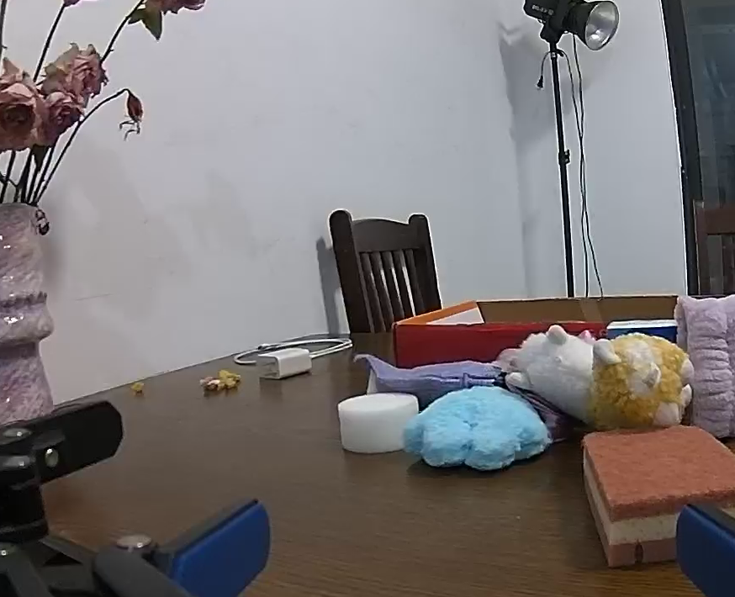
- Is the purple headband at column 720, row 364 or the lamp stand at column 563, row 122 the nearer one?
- Pretty sure it's the purple headband.
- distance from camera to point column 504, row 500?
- It's about 31.9 centimetres away.
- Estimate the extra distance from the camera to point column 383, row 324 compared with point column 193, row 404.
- That's about 66.9 centimetres.
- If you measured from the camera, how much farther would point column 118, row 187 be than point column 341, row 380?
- 13.4 centimetres, approximately.
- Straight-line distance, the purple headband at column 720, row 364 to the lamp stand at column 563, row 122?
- 191.7 centimetres or so.
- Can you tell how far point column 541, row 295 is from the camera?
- Point column 541, row 295 sits about 226.1 centimetres away.
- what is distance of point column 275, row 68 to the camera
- Approximately 114.3 centimetres.
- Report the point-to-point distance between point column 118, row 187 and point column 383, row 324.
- My estimate is 65.7 centimetres.
